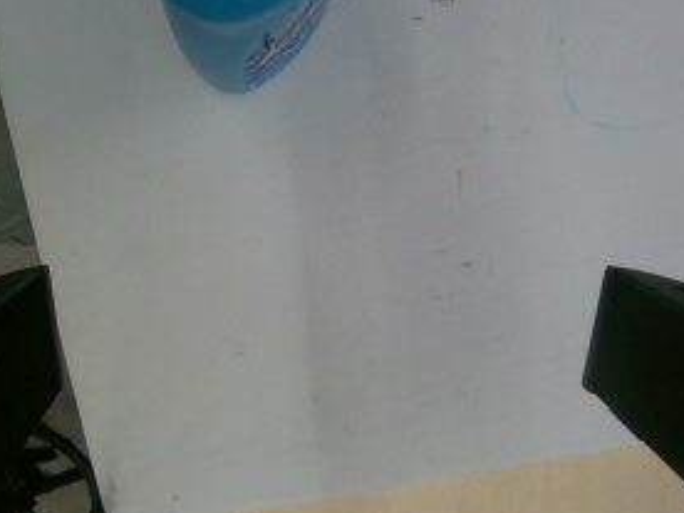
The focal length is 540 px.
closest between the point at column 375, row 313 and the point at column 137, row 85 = point at column 137, row 85
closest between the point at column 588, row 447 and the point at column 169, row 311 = point at column 169, row 311
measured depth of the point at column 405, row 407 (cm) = 33
